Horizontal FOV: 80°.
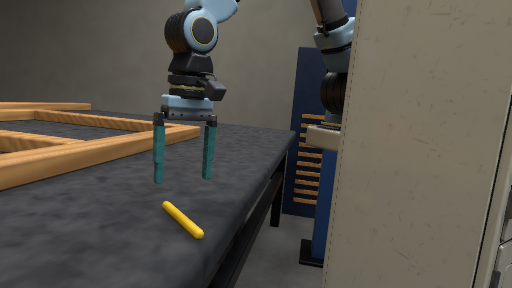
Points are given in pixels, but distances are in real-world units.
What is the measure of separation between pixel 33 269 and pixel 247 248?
94.4 centimetres

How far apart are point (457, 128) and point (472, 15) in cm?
13.9

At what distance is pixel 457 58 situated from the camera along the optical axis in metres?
0.387

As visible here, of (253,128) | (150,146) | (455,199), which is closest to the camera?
(455,199)

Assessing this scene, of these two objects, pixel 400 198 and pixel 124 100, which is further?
pixel 124 100

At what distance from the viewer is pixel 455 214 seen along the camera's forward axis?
0.390m

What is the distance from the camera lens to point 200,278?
0.456 meters

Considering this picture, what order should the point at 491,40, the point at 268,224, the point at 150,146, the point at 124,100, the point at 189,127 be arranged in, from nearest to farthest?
the point at 491,40 < the point at 150,146 < the point at 189,127 < the point at 268,224 < the point at 124,100

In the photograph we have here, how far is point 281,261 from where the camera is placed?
6.902 feet

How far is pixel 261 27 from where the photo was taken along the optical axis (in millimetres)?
4255

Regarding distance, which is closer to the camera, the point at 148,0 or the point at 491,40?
the point at 491,40

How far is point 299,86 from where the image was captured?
2811 mm

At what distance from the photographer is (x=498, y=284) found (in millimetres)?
366

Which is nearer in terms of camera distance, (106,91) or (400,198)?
(400,198)

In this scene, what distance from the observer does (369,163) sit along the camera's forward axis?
1.623ft

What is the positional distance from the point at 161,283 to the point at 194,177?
508 mm

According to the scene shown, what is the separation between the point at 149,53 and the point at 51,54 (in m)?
1.740

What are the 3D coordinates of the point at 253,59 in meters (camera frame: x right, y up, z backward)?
(-0.036, 1.203, -4.332)

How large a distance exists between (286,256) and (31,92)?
5.226 metres

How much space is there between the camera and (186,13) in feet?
1.536

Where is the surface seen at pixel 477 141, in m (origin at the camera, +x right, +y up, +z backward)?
(0.269, 0.003, -0.370)

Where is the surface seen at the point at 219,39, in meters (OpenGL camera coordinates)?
(-0.526, 1.507, -4.390)

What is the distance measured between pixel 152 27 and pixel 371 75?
4719mm
